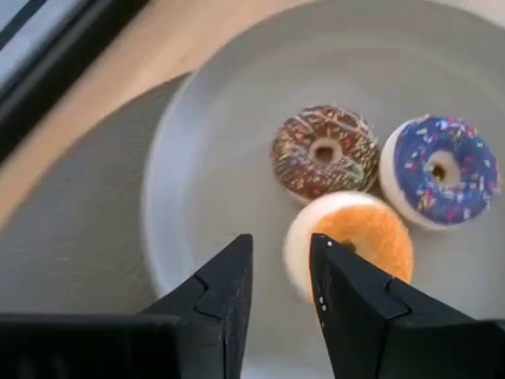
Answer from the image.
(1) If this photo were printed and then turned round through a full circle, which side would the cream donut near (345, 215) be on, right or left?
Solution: Right.
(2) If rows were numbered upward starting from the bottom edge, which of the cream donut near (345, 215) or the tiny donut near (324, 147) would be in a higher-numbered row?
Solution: The tiny donut.
